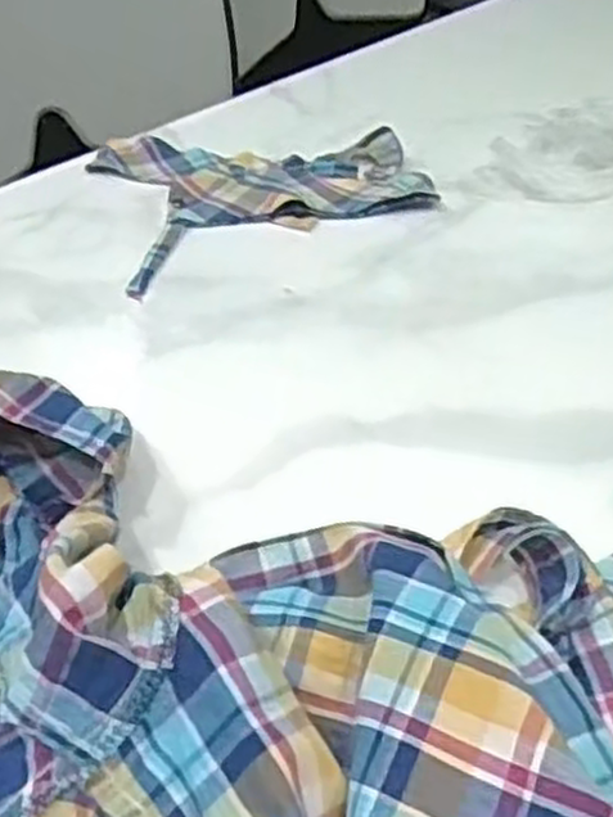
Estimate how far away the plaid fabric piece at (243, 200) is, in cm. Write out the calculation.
Edges: (125, 288), (437, 191)
Actual span ≈ 25.1 cm
Span in the image = √((437 − 125)² + (288 − 191)²) = 327 px
Focal length ≈ 950 px
Distance from the camera = focal length × actual span / span in the image = 950 × 25.1 / 327 = 72.9 cm
